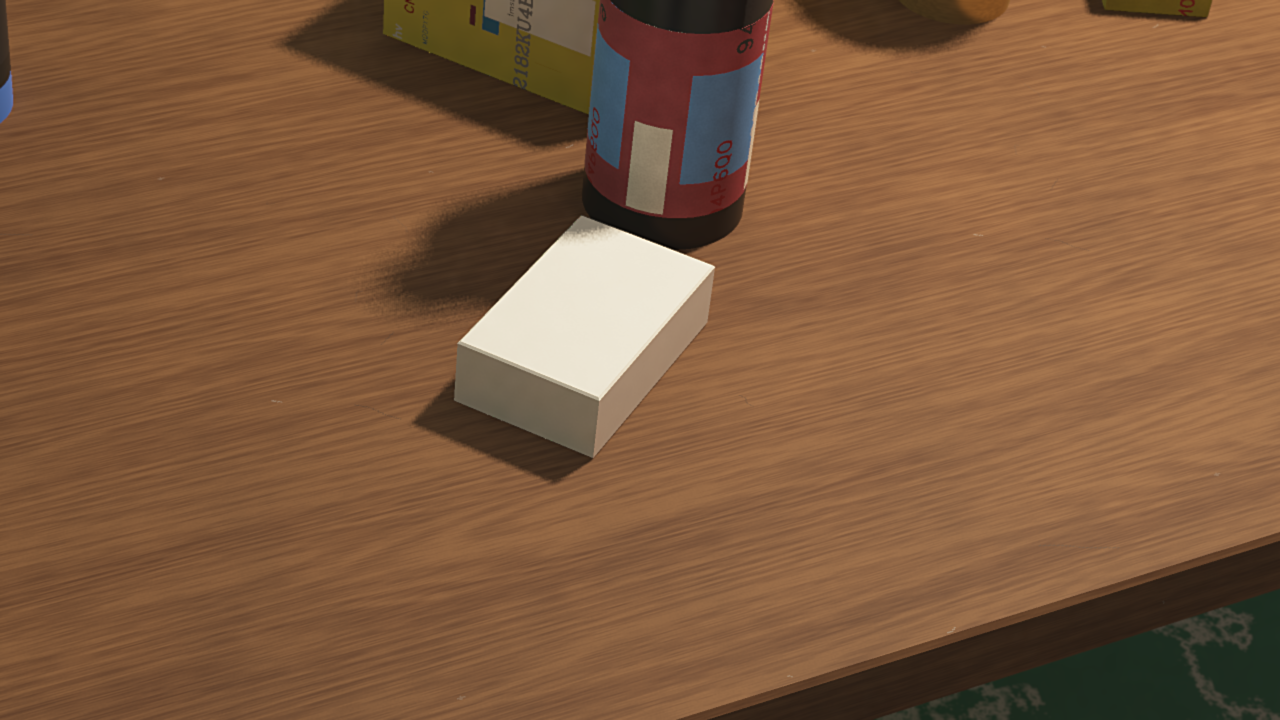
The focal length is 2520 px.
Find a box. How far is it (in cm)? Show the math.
Position in the image: (583, 335)
Endpoints: (519, 279), (650, 389)
Apparent span = √((650 - 519)² + (389 - 279)²) = 171 px
True span ≈ 6.0 cm
Distance = focal length × true span / apparent span = 2520 × 6.0 / 171 = 88.4 cm
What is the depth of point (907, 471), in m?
0.869
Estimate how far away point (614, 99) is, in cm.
92.5
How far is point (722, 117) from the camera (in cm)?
92.2
